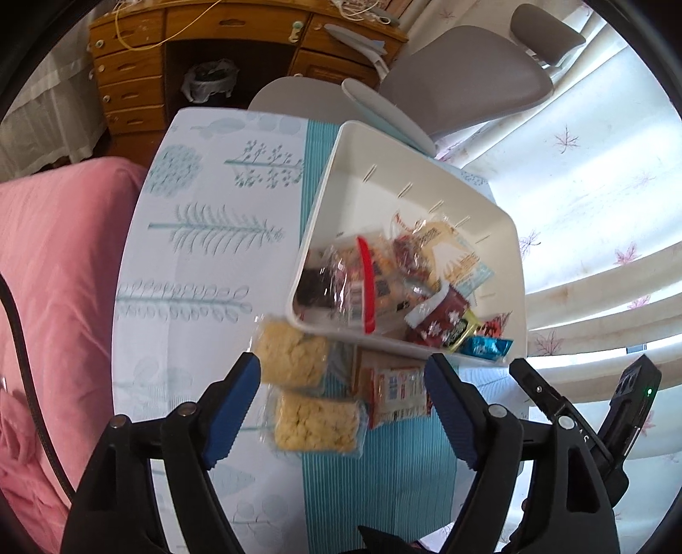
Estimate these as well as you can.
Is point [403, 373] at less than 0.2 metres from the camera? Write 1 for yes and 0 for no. 0
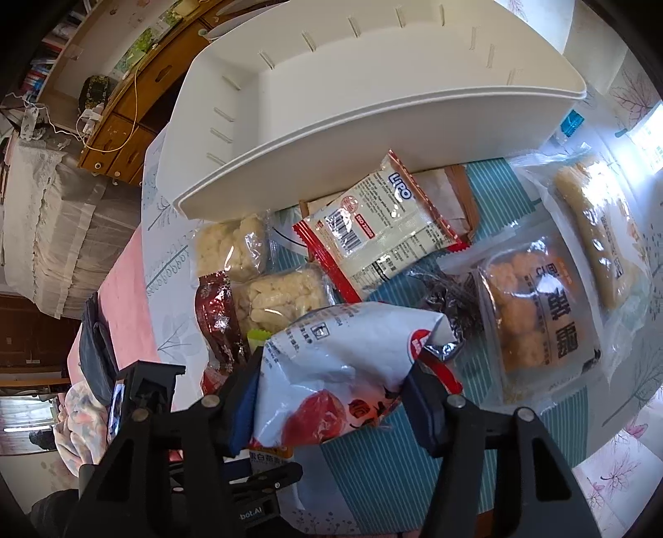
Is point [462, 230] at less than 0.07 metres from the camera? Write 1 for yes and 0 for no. 0
